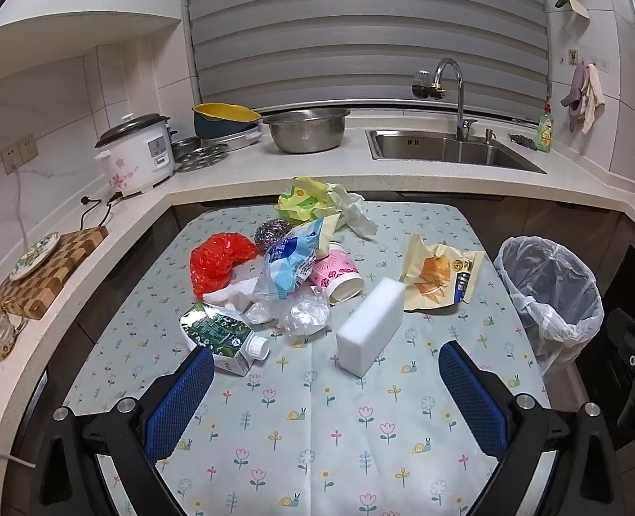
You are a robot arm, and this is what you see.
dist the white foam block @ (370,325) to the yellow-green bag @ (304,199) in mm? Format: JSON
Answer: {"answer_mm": 383}
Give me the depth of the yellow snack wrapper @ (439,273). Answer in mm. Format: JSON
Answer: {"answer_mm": 351}
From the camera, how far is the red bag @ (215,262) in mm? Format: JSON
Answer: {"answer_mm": 416}
